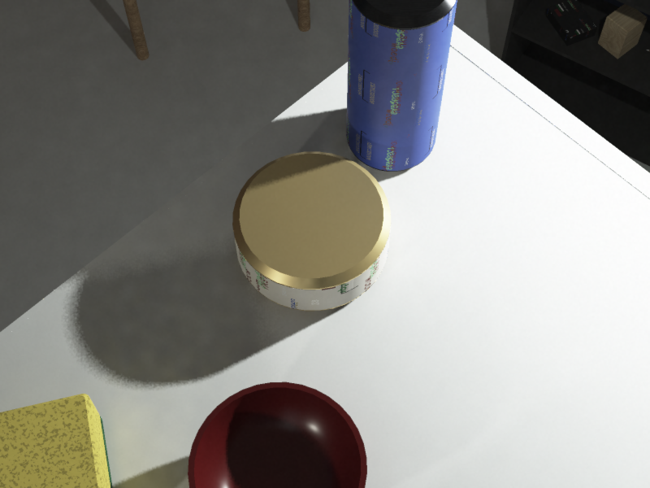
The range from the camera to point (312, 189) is 572 mm.
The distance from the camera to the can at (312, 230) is 560 mm.
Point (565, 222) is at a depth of 602 mm.
